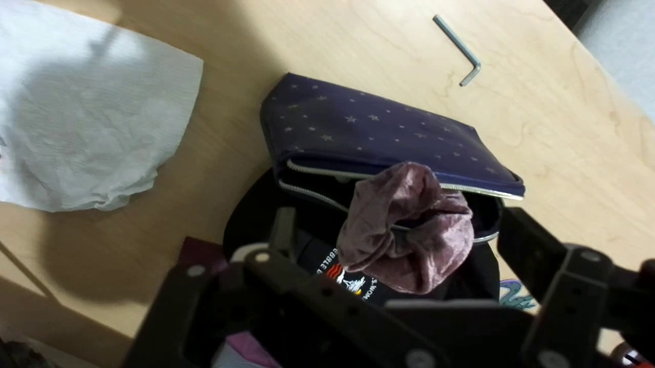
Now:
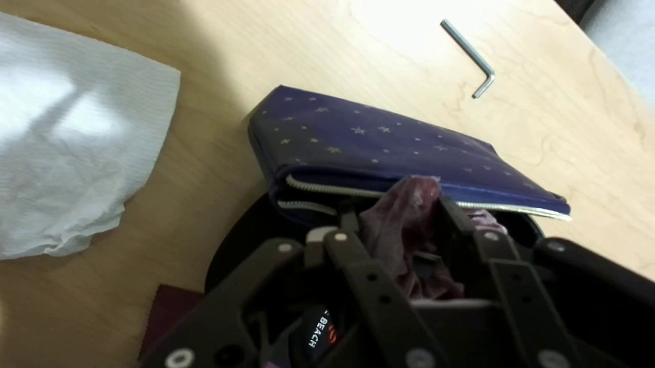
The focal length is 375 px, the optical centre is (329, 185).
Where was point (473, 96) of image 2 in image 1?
[460, 84]
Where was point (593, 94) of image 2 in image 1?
[572, 84]
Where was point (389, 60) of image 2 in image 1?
[385, 51]
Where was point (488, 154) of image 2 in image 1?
[465, 140]
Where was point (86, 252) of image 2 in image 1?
[126, 208]
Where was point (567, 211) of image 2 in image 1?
[520, 193]
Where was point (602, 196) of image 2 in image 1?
[575, 176]
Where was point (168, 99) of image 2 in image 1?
[192, 83]
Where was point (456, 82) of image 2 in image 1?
[445, 71]
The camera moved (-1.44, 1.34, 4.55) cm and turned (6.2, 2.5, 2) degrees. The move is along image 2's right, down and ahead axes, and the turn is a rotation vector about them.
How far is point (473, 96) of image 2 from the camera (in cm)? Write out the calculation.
Match in image 1: (460, 84)
Lens distortion: small
With the camera's turn undone = (460, 84) rotated by (-6.2, -2.5, -2) degrees = (436, 123)
Shift in x = 436 - 473 = -37 px
Pixels from centre = 436 - 329 = 107 px
Depth = (focal length * move right - pixels from centre * move ahead) / shift = (375 * (-1.44) - 107 * 4.55) / (-37) = (-540 - 486.85) / (-37) = -1026.85 / (-37) = 27.8 cm
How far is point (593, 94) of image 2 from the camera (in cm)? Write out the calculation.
Match in image 1: (572, 84)
Lens distortion: small
With the camera's turn undone = (572, 84) rotated by (-6.2, -2.5, -2) degrees = (541, 121)
Shift in x = 541 - 593 = -52 px
Pixels from centre = 541 - 329 = 212 px
Depth = (focal length * move right - pixels from centre * move ahead) / shift = (375 * (-1.44) - 212 * 4.55) / (-52) = (-540 - 964.6) / (-52) = -1504.6 / (-52) = 28.9 cm
